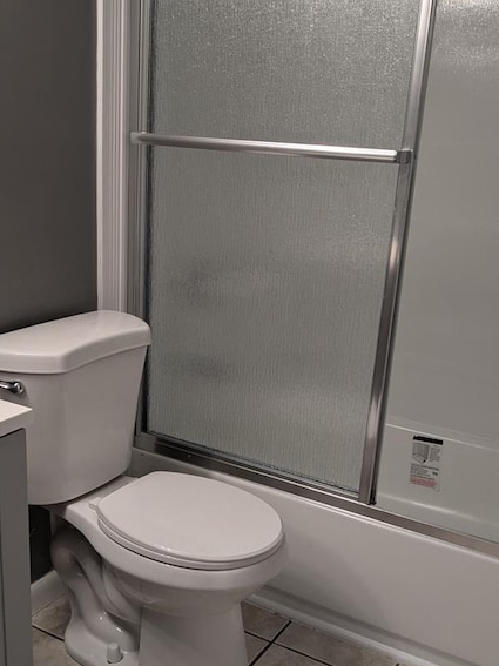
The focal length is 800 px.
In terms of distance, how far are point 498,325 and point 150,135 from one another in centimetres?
120

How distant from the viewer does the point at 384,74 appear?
1.84 m

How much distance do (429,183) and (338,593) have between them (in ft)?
4.15

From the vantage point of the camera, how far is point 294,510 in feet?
6.97

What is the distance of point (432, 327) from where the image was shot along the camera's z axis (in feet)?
8.40

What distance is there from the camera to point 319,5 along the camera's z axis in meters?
1.89

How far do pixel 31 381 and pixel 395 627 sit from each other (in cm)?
111

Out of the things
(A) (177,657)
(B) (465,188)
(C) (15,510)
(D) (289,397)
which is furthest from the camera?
(B) (465,188)

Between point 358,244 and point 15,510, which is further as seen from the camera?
point 358,244

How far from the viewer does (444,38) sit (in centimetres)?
237

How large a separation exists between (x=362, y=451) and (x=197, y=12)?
46.3 inches

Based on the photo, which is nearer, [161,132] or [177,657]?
[177,657]

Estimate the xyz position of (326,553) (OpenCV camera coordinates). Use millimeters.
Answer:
(204, 582, 2097)

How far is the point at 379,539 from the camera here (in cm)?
201

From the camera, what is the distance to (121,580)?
174 cm

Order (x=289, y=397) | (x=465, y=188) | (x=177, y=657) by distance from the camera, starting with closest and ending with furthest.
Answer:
(x=177, y=657), (x=289, y=397), (x=465, y=188)

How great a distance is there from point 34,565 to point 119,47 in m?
1.39

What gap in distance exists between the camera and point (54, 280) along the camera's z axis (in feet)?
6.74

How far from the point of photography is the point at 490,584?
6.20 feet

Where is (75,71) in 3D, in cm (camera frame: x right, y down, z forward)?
(-43, -64, 201)

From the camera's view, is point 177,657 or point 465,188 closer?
point 177,657

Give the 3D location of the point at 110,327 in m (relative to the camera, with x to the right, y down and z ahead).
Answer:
(-0.34, -0.01, 1.95)

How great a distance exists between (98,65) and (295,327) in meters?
0.83
